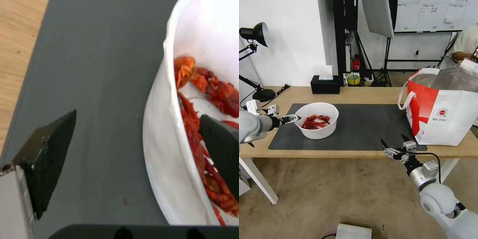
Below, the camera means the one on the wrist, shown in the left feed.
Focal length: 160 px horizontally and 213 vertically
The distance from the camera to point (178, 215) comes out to one hundred thirty-six millimetres.
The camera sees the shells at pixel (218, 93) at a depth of two hundred sixteen millimetres.
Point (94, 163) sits one hundred seventy-nine millimetres from the camera.
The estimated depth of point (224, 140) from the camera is ninety-nine millimetres.
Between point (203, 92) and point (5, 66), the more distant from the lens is point (203, 92).
